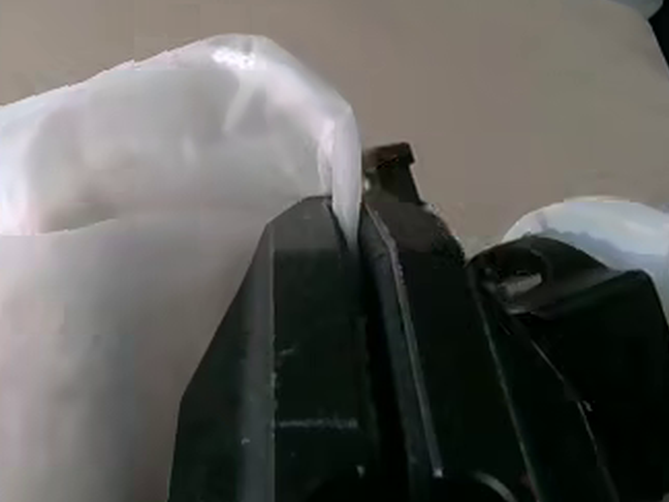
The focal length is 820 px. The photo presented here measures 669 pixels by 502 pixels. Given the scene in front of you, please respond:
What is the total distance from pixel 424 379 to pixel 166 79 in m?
0.059

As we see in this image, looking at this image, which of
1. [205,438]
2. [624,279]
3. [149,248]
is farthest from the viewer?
[624,279]

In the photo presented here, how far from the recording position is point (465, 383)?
0.215 ft

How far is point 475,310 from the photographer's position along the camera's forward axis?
0.072 metres

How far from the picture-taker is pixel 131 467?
0.243 ft

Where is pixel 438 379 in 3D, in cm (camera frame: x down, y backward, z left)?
(1.0, -6.5, -0.8)

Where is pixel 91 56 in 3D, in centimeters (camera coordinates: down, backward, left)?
(-8.1, -33.2, 10.1)

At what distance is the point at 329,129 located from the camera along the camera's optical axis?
0.097 m

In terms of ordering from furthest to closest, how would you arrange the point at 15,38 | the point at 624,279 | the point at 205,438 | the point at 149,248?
the point at 15,38, the point at 624,279, the point at 149,248, the point at 205,438

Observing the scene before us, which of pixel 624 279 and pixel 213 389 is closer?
pixel 213 389

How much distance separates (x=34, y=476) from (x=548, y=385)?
4.3 centimetres

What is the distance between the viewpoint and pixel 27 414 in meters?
0.071

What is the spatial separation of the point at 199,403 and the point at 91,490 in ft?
0.045

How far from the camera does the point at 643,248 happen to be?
0.145 m

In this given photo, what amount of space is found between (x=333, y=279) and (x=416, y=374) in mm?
13

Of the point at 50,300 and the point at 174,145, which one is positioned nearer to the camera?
the point at 50,300

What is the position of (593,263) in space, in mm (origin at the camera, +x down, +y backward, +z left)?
(2, -154, -47)

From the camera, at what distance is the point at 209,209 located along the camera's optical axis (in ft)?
0.324

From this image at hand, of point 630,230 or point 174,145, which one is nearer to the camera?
point 174,145

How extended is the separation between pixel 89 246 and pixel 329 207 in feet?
0.082

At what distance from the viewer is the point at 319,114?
0.323ft

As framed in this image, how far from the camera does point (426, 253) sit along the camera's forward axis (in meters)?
0.078
